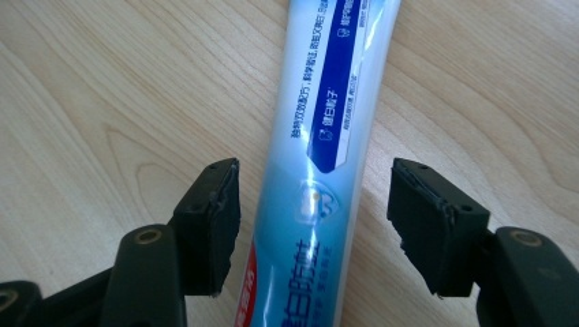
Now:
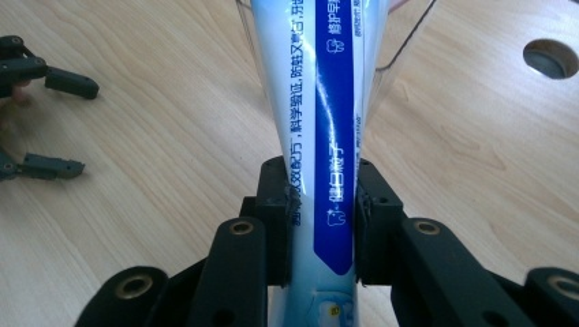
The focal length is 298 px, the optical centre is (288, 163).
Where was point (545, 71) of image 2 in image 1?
out of view
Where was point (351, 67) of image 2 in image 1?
moved
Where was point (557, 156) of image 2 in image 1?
out of view
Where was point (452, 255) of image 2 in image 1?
on the gripper
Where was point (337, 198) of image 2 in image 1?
moved
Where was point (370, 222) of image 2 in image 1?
on the gripper
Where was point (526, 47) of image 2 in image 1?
out of view
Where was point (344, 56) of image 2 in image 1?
moved
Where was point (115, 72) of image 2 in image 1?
out of view
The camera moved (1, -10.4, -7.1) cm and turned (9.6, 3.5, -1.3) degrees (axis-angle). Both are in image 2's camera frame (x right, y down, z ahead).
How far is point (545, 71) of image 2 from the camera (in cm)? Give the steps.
In image 1: out of view, so can't triangulate
Depth: about 29.4 cm
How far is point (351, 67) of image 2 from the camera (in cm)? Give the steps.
In image 1: it moved, so can't triangulate
Depth: about 8.2 cm
